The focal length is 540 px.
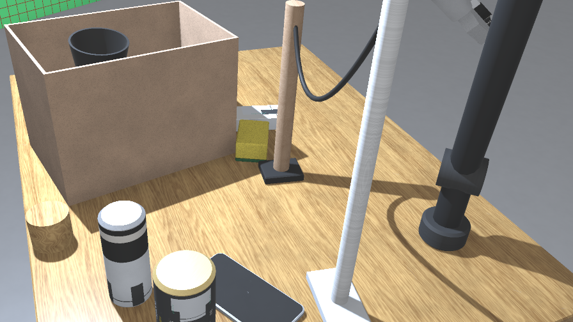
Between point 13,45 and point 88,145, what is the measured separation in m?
0.197

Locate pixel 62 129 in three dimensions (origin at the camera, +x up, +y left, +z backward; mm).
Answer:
(44, 314, -760)

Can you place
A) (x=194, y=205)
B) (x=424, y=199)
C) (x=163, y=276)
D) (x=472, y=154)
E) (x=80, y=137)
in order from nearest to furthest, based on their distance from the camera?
(x=163, y=276)
(x=472, y=154)
(x=80, y=137)
(x=194, y=205)
(x=424, y=199)

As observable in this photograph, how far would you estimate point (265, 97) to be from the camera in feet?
3.861

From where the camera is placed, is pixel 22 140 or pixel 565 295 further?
pixel 22 140

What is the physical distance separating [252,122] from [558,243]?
1451 millimetres

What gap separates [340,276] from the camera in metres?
0.662

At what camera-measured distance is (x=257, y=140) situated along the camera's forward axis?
955 millimetres

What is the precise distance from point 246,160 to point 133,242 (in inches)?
14.56

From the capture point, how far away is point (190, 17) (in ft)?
3.176

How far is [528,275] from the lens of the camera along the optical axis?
78.0cm

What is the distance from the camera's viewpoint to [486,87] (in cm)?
62.7

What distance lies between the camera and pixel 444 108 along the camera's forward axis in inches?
108.81

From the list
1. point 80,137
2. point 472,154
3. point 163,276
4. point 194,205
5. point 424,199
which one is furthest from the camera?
point 424,199

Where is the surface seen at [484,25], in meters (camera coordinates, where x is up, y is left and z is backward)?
(0.226, -0.329, -0.902)

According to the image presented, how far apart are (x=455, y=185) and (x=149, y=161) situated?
0.474 m

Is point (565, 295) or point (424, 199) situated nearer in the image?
point (565, 295)

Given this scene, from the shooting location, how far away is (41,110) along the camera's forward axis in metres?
0.784

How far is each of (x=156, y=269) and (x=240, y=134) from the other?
0.433 meters

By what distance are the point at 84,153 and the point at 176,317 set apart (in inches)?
13.57

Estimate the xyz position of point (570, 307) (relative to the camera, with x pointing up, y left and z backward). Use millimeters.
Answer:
(-199, -385, -734)

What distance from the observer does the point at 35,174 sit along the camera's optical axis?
0.888m

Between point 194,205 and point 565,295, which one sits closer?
point 565,295
